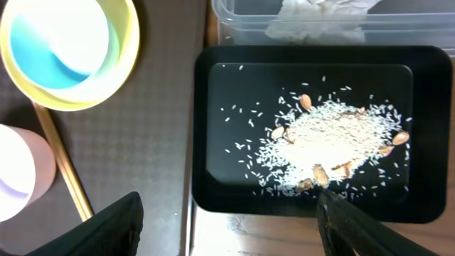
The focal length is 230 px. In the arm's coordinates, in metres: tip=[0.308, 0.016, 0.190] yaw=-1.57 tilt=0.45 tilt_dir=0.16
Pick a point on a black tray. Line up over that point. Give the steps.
Black tray: at (402, 74)
Where the gripper would land: (238, 156)
Offset right in the picture ~ 0.197 m
Offset up in the picture ~ 0.102 m
Picture right, in the arm's axes = (cos(yaw), sin(yaw)) = (cos(-1.57), sin(-1.57)) = (0.001, -1.000)
Picture up, in the arm's axes = (-sin(yaw), cos(yaw)) = (1.000, 0.001)
Move = offset right * picture right + offset up * picture up = 0.197 * (0.001, -1.000) + 0.102 * (1.000, 0.001) = (0.102, -0.197) m
New position = tip + move = (0.308, 0.016) + (0.102, -0.197) = (0.410, -0.181) m
Distance to move = sqrt(0.102**2 + (-0.197)**2) = 0.222 m
Lined up before the move (within 0.02 m)? 0.222 >= 0.02, so no
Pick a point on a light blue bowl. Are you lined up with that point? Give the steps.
Light blue bowl: at (40, 65)
Where the gripper would land: (238, 156)
Offset right in the picture ~ -0.244 m
Offset up in the picture ~ 0.113 m
Picture right, in the arm's axes = (cos(yaw), sin(yaw)) = (cos(-1.57), sin(-1.57)) = (0.001, -1.000)
Picture up, in the arm's axes = (-sin(yaw), cos(yaw)) = (1.000, 0.001)
Move = offset right * picture right + offset up * picture up = -0.244 * (0.001, -1.000) + 0.113 * (1.000, 0.001) = (0.113, 0.244) m
New position = tip + move = (0.308, 0.016) + (0.113, 0.244) = (0.421, 0.260) m
Distance to move = sqrt(0.113**2 + 0.244**2) = 0.269 m
Lined up (within 0.02 m)? 0.269 >= 0.02, so no
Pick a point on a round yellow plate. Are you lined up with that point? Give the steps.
Round yellow plate: at (121, 10)
Where the gripper would land: (238, 156)
Offset right in the picture ~ -0.148 m
Offset up in the picture ~ 0.184 m
Picture right, in the arm's axes = (cos(yaw), sin(yaw)) = (cos(-1.57), sin(-1.57)) = (0.001, -1.000)
Picture up, in the arm's axes = (-sin(yaw), cos(yaw)) = (1.000, 0.001)
Move = offset right * picture right + offset up * picture up = -0.148 * (0.001, -1.000) + 0.184 * (1.000, 0.001) = (0.184, 0.148) m
New position = tip + move = (0.308, 0.016) + (0.184, 0.148) = (0.492, 0.164) m
Distance to move = sqrt(0.184**2 + 0.148**2) = 0.236 m
Lined up (within 0.02 m)? 0.236 >= 0.02, so no
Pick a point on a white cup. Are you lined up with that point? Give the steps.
White cup: at (16, 152)
Where the gripper would land: (238, 156)
Offset right in the picture ~ -0.301 m
Offset up in the picture ~ 0.002 m
Picture right, in the arm's axes = (cos(yaw), sin(yaw)) = (cos(-1.57), sin(-1.57)) = (0.001, -1.000)
Picture up, in the arm's axes = (-sin(yaw), cos(yaw)) = (1.000, 0.001)
Move = offset right * picture right + offset up * picture up = -0.301 * (0.001, -1.000) + 0.002 * (1.000, 0.001) = (0.002, 0.301) m
New position = tip + move = (0.308, 0.016) + (0.002, 0.301) = (0.310, 0.317) m
Distance to move = sqrt(0.002**2 + 0.301**2) = 0.301 m
Lined up (within 0.02 m)? 0.301 >= 0.02, so no
